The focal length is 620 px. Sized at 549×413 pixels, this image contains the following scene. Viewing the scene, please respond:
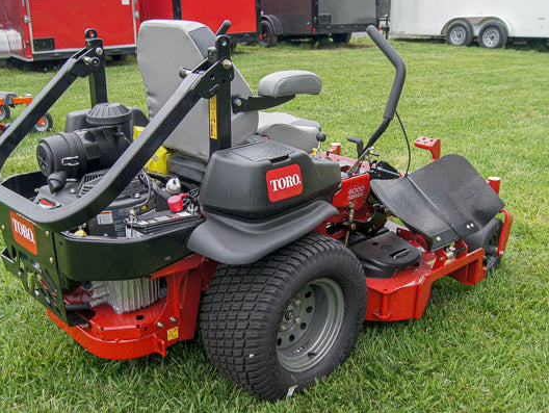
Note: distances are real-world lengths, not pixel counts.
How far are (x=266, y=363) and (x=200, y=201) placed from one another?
26.9 inches

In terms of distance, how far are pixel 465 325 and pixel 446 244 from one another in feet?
1.41

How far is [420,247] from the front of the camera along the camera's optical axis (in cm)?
343

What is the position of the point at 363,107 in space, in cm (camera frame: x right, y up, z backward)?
(117, 130, -811)

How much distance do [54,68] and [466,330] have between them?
1108 cm

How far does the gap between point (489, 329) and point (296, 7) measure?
13385 millimetres

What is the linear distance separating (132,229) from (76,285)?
41cm

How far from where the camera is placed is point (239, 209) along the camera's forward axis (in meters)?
2.28

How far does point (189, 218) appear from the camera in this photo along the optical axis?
7.98 ft

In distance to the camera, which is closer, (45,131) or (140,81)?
(45,131)

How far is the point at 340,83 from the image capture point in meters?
10.1

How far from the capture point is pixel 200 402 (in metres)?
2.56

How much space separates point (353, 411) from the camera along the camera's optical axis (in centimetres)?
253

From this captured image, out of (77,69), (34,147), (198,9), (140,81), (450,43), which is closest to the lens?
(77,69)

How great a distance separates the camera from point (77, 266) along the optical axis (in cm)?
222

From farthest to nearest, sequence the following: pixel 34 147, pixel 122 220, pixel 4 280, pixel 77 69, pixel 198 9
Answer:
pixel 198 9, pixel 34 147, pixel 4 280, pixel 77 69, pixel 122 220

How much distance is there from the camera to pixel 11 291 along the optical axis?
3.39 meters

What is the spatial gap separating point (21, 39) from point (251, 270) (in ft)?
34.0

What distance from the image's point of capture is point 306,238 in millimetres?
2571

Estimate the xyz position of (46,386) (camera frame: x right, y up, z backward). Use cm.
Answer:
(-99, -78, -266)

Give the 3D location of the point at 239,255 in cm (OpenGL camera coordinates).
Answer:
(-13, -18, -223)

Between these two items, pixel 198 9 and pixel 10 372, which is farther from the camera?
pixel 198 9

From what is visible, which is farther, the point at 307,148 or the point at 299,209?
the point at 307,148
